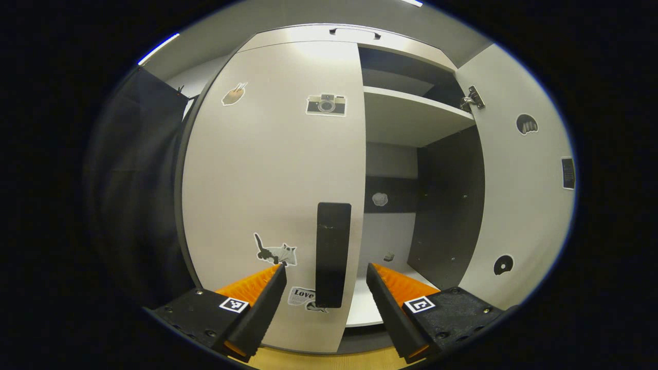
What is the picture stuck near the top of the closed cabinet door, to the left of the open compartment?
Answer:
It is a sticker of a camera.
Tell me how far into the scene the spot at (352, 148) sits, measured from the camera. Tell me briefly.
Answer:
Around 18.2 cm.
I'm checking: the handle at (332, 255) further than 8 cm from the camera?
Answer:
Yep
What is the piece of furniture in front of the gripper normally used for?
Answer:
It is a cabinet, normally used for storing things on shelves behind doors.
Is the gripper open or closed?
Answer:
It is open.
